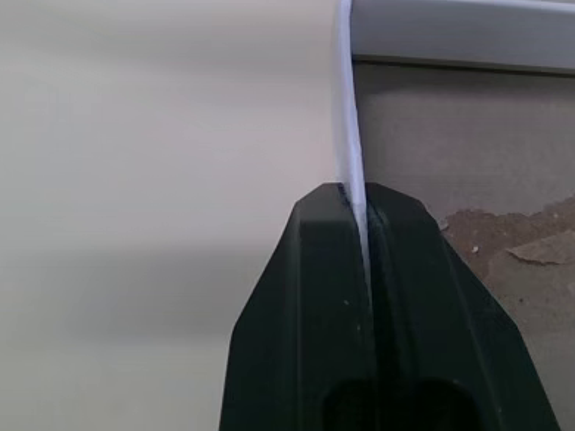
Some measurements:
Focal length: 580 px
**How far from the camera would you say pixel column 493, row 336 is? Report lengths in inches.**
2.5 in

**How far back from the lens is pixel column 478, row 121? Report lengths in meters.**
0.120 m

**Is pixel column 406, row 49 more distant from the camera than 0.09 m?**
yes

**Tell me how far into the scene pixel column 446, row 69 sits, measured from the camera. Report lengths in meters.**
0.124 m

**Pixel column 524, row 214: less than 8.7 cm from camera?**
no

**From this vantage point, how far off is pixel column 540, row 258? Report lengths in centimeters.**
11.0 cm

